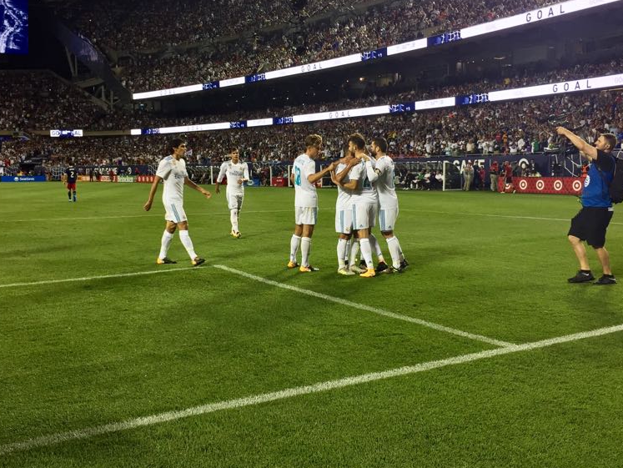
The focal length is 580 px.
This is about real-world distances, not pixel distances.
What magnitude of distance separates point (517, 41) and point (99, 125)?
172ft

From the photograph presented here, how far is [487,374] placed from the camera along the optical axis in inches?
191

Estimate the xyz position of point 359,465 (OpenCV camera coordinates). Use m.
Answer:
(0.27, 1.33, 3.39)

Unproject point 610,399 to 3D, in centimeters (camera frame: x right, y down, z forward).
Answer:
(221, 122, 433)

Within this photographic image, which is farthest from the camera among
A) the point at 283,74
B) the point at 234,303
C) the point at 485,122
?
the point at 283,74

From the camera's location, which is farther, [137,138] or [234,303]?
[137,138]

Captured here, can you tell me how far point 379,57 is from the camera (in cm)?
4630

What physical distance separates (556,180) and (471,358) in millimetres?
28342

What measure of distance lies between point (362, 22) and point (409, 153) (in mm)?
14641

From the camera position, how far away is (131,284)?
9.02 meters

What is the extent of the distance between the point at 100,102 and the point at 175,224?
7259 cm

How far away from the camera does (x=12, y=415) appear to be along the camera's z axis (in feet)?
13.6

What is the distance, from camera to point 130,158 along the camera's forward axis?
68816 millimetres

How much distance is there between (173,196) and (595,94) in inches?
1354

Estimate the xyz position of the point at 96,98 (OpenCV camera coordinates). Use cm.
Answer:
(-2858, -1794, 7701)

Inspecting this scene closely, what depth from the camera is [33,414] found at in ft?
13.7

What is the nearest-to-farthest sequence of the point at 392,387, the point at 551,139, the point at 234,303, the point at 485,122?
the point at 392,387, the point at 234,303, the point at 551,139, the point at 485,122

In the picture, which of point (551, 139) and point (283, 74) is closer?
point (551, 139)

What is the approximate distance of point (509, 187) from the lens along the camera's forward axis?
33581 mm

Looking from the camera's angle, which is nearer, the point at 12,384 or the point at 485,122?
the point at 12,384

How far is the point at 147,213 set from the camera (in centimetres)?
2188

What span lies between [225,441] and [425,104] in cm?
4391

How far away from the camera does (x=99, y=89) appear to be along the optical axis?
7910 cm
